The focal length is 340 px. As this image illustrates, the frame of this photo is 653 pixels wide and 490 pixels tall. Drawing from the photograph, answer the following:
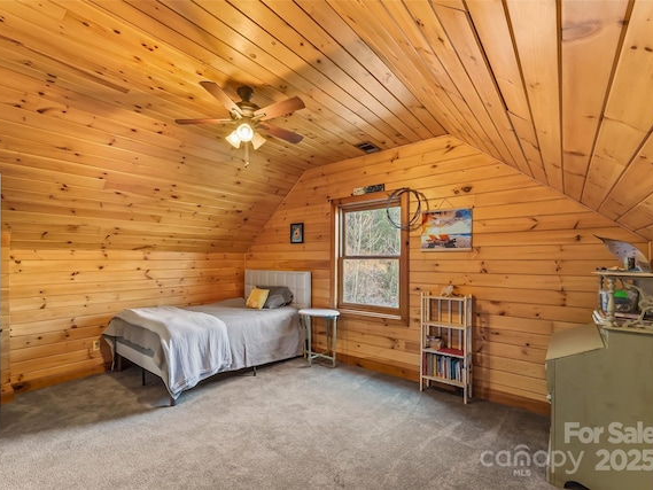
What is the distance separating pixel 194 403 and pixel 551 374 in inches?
114

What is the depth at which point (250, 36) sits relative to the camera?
1955 mm

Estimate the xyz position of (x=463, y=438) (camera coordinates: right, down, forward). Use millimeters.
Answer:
(1026, 1463, 2634)

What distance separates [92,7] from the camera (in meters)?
1.74

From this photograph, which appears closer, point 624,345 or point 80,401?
point 624,345

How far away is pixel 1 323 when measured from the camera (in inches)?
127

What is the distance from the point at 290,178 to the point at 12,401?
12.4 ft

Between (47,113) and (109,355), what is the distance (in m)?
2.85

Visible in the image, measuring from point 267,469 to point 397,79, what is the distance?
2.75 meters

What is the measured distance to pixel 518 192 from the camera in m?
3.22

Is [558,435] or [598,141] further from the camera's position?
[558,435]

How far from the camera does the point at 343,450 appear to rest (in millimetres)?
2458

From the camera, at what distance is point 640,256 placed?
2278mm

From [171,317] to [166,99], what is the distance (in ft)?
7.09

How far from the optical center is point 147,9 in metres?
1.75

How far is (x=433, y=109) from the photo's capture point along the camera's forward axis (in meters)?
2.86

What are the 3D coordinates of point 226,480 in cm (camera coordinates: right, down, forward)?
(-62, 146, 211)

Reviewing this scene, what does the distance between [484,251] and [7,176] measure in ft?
14.2

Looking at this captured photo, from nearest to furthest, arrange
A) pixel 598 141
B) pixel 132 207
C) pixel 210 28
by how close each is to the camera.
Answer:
pixel 598 141 → pixel 210 28 → pixel 132 207

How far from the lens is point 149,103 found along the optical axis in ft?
8.86

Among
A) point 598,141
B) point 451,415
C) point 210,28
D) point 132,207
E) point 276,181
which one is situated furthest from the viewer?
point 276,181

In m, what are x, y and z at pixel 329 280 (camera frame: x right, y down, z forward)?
(0.04, 0.47, 4.54)
